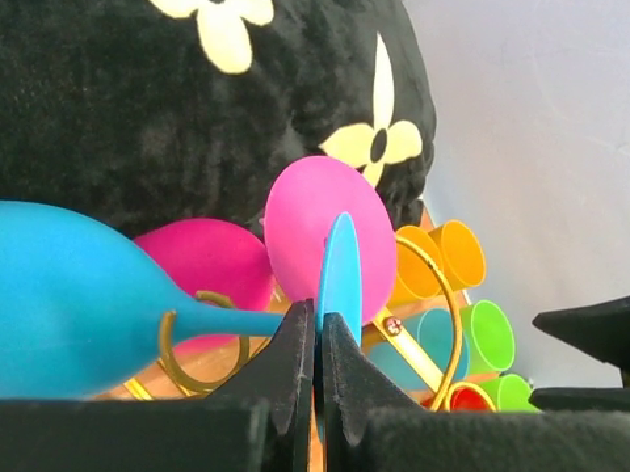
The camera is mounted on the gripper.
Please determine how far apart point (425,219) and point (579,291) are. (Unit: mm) approx 276mm
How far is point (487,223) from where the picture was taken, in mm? It's about 903mm away.
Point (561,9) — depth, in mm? About 752mm.
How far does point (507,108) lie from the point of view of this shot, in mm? It's roughly 836mm from the lens.
